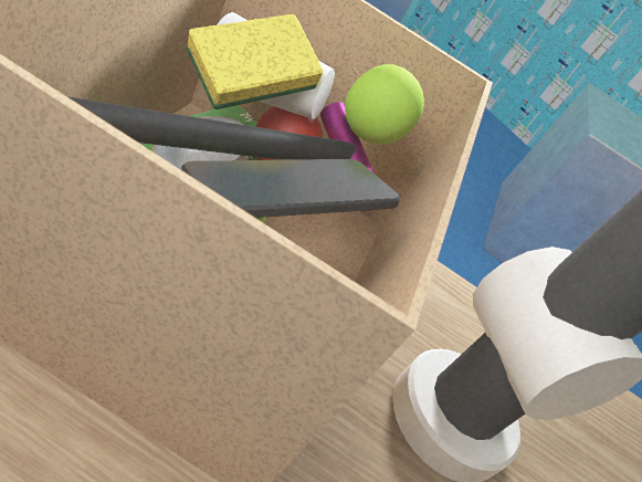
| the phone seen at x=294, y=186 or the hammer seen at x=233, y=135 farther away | the hammer |
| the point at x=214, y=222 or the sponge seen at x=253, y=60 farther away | the sponge seen at x=253, y=60 |
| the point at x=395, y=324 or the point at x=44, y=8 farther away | the point at x=44, y=8 |
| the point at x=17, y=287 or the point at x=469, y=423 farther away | the point at x=469, y=423 |
